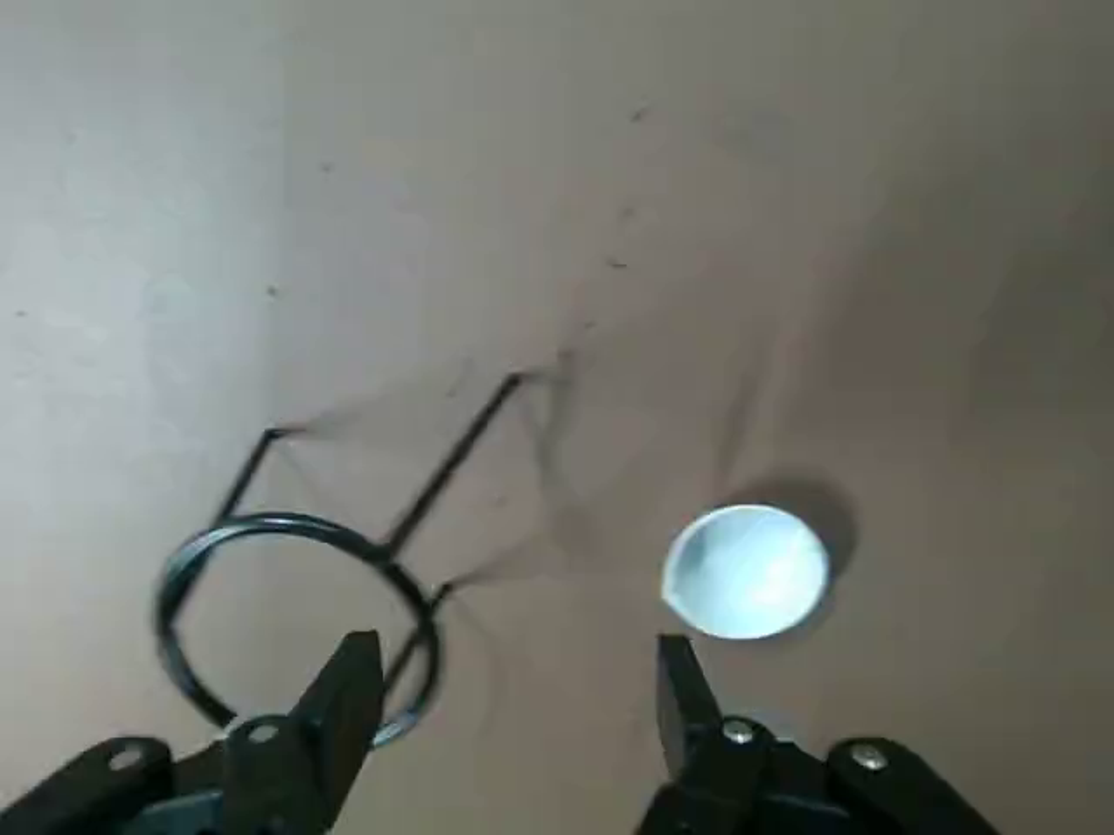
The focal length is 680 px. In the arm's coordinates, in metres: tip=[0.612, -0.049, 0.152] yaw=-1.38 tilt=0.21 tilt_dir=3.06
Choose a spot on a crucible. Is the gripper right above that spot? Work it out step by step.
Crucible: pixel (747, 571)
Where the gripper would land: (559, 439)
Gap right in the picture ≈ 0.084 m
Gap up in the picture ≈ -0.060 m
Picture right, in the arm's axes = (cos(yaw), sin(yaw)) = (cos(-1.38), sin(-1.38)) = (0.190, -0.982)
Picture up, in the arm's axes = (-sin(yaw), cos(yaw)) = (0.982, 0.190)
Move = gap right * picture right + gap up * picture up = 0.084 * (0.190, -0.982) + (-0.060) * (0.982, 0.190) = (-0.043, -0.094) m
Target = tip + move = (0.612, -0.049) + (-0.043, -0.094) = (0.569, -0.143) m
Length of the move = sqrt((-0.043)^2 + (-0.094)^2) = 0.103 m
Lined up (within 0.02 m)? 0.103 >= 0.02, so no
